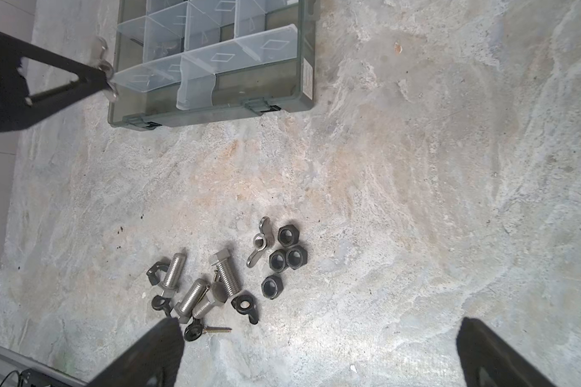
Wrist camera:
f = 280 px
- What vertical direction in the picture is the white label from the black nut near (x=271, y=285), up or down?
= up
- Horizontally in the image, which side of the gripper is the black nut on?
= left
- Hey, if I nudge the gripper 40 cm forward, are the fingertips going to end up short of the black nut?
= no
